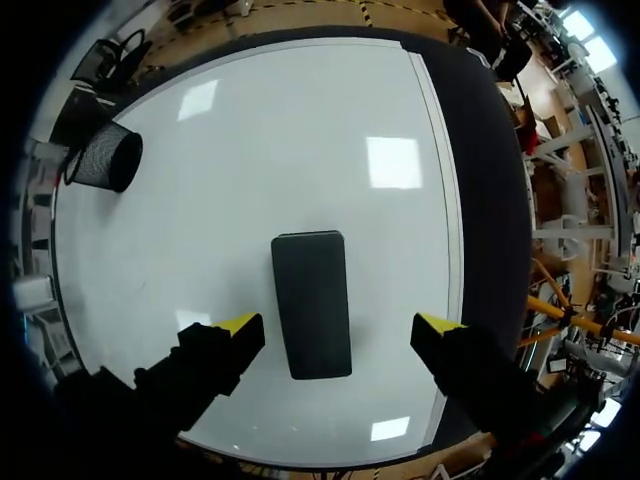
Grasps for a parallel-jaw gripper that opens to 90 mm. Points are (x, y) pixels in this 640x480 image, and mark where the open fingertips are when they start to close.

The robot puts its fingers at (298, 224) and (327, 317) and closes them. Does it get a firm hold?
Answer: No

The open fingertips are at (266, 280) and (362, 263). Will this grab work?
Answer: Yes

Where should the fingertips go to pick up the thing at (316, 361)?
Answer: [[273, 305], [359, 299]]

